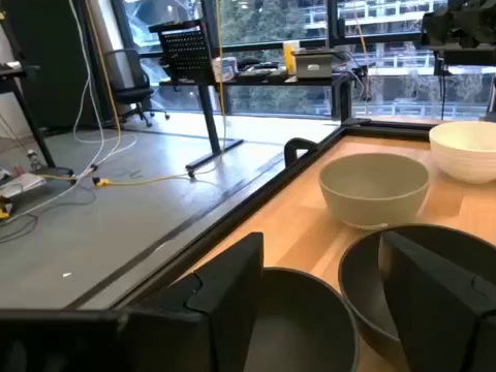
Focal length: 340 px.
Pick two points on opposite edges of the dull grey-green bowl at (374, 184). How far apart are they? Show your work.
Actual size ≈ 13.0 cm
Edges: (321, 191), (427, 191)
Apparent size = 427 - 321 = 106 px
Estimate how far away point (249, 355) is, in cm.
29.0
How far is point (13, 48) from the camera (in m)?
2.823
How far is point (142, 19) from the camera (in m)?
3.929
